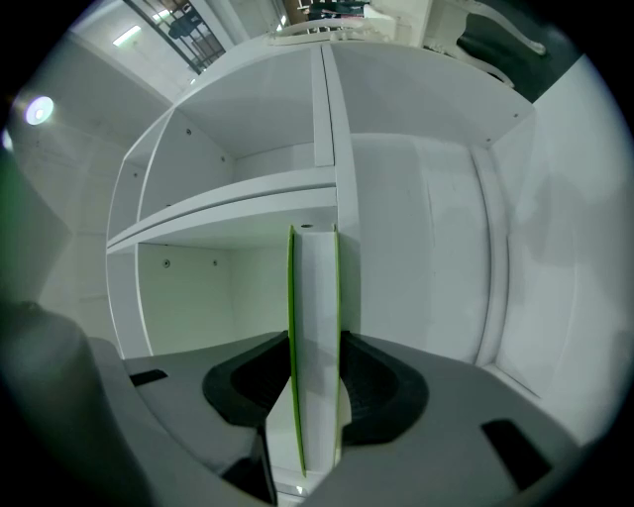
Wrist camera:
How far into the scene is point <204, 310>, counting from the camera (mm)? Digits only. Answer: 280
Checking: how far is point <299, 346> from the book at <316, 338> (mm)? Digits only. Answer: 13
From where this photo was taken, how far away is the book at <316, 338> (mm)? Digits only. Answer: 90
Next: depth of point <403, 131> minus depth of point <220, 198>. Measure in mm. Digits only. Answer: 183
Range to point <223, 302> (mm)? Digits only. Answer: 342
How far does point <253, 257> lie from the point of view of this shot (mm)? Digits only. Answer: 363
